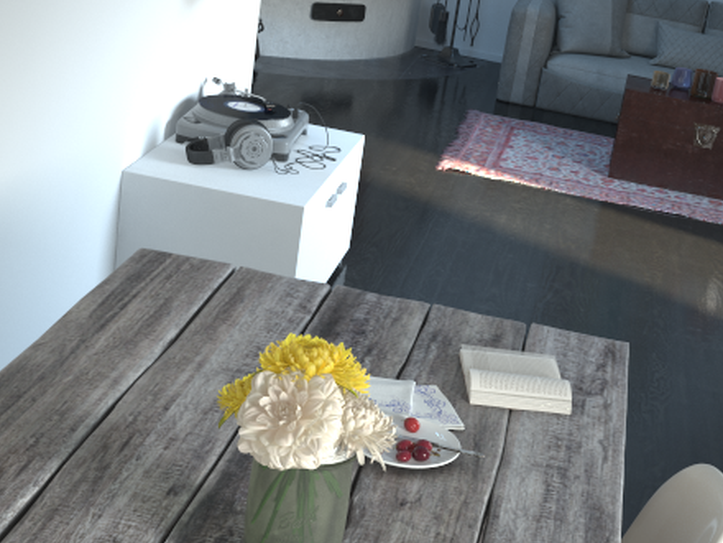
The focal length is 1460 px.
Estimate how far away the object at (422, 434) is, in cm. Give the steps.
Endpoints: (372, 453), (459, 452)
Physical size ≈ 15.5 cm
Size in the image = √((459 - 372)² + (453 - 452)²) = 87 px
Distance from the camera = focal length × physical size / size in the image = 1460 × 15.5 / 87 = 260.1 cm
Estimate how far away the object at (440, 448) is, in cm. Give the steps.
Endpoints: (396, 450), (480, 452)
Physical size ≈ 14.7 cm
Size in the image = √((480 - 396)² + (452 - 450)²) = 84 px
Distance from the camera = focal length × physical size / size in the image = 1460 × 14.7 / 84 = 255.5 cm
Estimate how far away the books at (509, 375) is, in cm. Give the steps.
Endpoints: (464, 374), (571, 386)
Physical size ≈ 21.8 cm
Size in the image = √((571 - 464)² + (386 - 374)²) = 108 px
Distance from the camera = focal length × physical size / size in the image = 1460 × 21.8 / 108 = 294.7 cm
